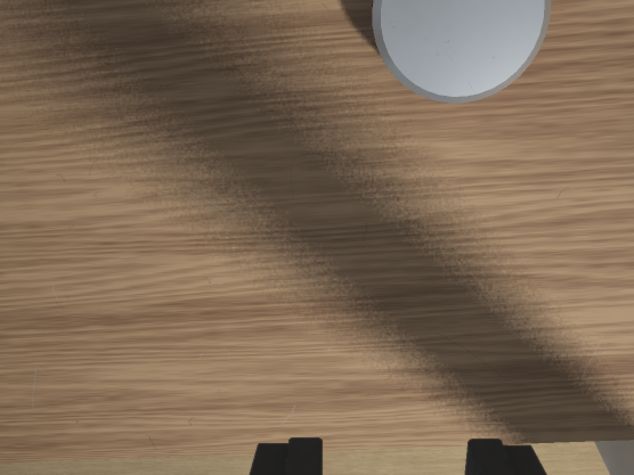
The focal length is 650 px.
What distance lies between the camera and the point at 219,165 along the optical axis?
383mm

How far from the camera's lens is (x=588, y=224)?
1.252 ft

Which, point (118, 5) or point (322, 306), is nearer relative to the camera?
point (118, 5)

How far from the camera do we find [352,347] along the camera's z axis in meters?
0.42

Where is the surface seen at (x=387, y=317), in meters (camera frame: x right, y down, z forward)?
(0.045, 0.051, 0.415)

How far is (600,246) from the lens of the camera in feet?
1.27

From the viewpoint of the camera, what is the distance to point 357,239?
395 millimetres

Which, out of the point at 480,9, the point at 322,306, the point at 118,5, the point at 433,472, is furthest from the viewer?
the point at 433,472

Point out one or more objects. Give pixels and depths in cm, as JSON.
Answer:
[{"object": "can", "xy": [460, 29], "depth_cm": 31.1}]

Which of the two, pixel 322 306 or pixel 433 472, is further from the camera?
pixel 433 472

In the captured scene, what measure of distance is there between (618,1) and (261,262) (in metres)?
0.24

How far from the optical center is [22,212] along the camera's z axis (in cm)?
40.3

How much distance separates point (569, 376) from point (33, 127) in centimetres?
36.6

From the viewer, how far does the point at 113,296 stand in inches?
16.62

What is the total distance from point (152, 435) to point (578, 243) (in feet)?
1.03

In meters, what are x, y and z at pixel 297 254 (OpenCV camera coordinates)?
(-0.012, 0.011, 0.402)

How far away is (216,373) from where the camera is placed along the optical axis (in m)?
0.44

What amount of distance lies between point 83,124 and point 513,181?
249 millimetres
